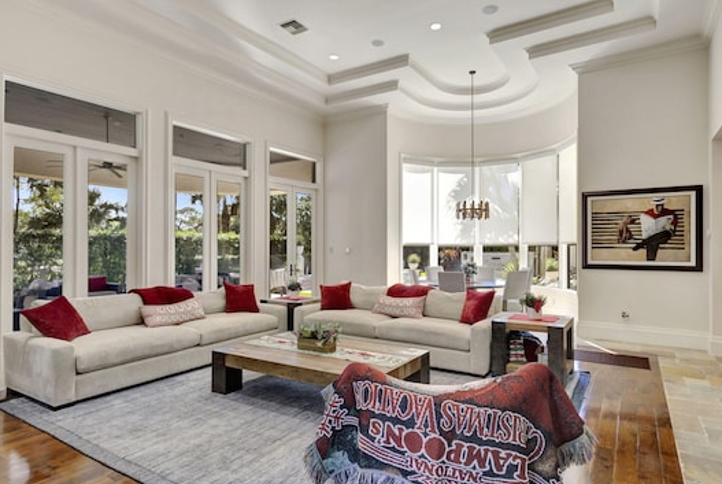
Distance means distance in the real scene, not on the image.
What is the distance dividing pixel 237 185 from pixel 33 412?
4.08 metres

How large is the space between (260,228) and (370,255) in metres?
1.97

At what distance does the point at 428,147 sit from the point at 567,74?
9.65ft

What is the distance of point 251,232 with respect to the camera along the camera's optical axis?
7.03 meters

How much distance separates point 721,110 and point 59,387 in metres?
6.69

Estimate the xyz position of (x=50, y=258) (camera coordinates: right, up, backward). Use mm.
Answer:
(-3270, -171, -4907)

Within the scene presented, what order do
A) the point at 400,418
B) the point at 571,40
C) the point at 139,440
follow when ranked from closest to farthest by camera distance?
the point at 400,418 < the point at 139,440 < the point at 571,40

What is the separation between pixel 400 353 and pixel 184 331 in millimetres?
2248

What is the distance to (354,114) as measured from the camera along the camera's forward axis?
806cm

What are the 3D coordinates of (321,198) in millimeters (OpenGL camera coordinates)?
(-735, 838, -8460)

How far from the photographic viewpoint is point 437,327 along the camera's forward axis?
15.1 feet

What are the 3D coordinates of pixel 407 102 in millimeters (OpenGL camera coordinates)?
(822, 2426, -7591)

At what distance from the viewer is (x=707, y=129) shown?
5081 mm

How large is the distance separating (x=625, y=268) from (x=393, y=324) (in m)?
3.26

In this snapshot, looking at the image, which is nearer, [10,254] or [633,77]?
[10,254]

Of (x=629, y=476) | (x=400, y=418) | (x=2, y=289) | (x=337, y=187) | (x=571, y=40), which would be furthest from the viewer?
(x=337, y=187)

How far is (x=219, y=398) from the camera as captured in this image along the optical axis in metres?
3.79

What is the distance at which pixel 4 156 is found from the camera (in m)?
4.53

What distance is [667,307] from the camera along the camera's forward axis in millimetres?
5348

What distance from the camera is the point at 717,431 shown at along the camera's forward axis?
2972 millimetres

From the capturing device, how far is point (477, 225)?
8.68 meters

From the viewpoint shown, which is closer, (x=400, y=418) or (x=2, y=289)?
(x=400, y=418)

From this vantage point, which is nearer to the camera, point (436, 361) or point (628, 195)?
point (436, 361)
